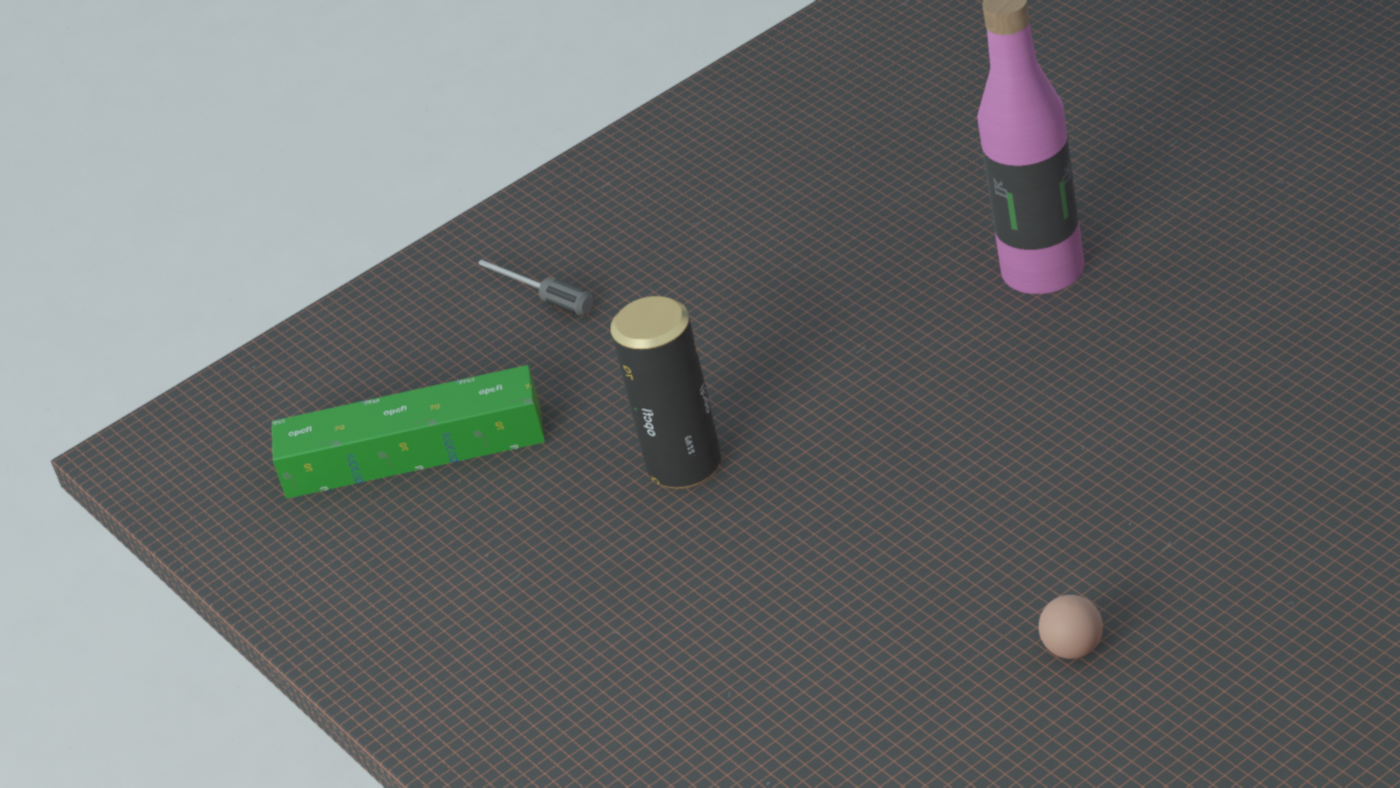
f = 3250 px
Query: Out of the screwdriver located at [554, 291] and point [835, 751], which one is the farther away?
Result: The screwdriver located at [554, 291]
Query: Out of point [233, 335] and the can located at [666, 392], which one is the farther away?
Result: Point [233, 335]
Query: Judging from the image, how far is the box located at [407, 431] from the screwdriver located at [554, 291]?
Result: 0.19 m
